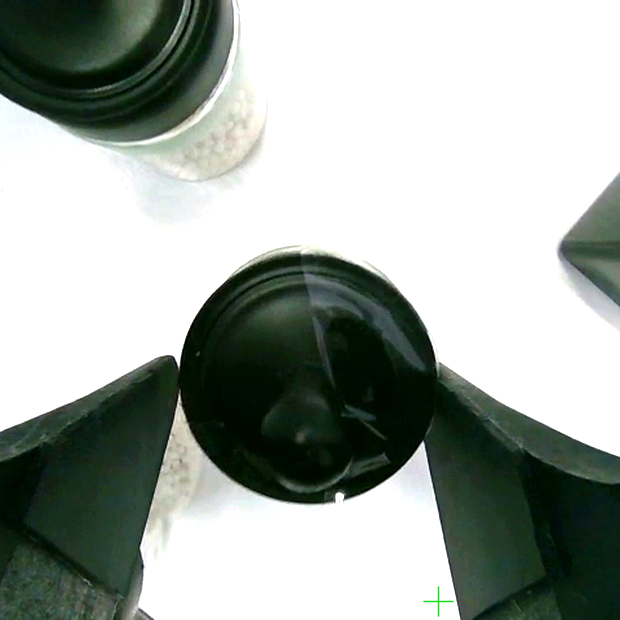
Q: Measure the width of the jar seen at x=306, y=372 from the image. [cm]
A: 6.1 cm.
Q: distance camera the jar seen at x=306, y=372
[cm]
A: 11.6 cm.
